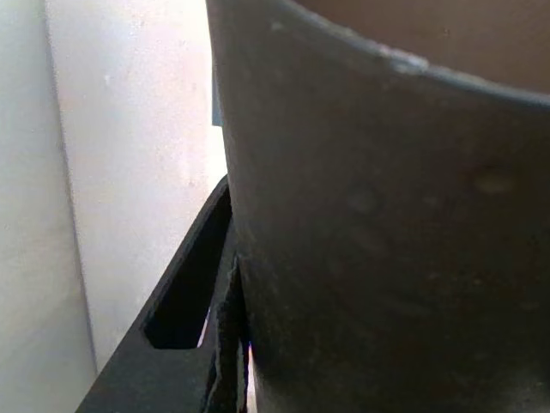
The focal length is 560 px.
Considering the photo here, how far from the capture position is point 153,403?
0.258 ft

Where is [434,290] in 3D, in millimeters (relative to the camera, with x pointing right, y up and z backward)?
(18, -9, -60)

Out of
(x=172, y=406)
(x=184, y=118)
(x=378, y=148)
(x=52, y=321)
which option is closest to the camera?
(x=378, y=148)

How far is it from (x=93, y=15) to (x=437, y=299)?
0.07 m

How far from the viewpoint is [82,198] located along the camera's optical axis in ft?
0.33

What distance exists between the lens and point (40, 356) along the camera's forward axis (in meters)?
0.10

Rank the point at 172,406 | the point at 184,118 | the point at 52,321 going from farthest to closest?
the point at 184,118, the point at 52,321, the point at 172,406

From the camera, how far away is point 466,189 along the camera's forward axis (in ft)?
0.16

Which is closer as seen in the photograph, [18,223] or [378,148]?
[378,148]

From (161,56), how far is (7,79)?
1.99 inches

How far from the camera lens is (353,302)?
0.07m

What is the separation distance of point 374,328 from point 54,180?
0.178 ft

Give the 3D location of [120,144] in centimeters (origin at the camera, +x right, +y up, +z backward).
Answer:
(-2.9, 1.2, -11.1)

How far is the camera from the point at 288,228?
0.07 metres

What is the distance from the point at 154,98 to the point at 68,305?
0.155 feet

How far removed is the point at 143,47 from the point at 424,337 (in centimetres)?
8.1

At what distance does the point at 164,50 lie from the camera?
0.413 feet

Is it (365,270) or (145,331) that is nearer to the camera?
(365,270)

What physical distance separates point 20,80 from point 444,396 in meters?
0.07

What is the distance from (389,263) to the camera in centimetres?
6.1

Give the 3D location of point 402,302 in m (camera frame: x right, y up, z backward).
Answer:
(0.015, -0.011, -0.064)

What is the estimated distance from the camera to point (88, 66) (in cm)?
9.5

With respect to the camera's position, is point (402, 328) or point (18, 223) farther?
point (18, 223)
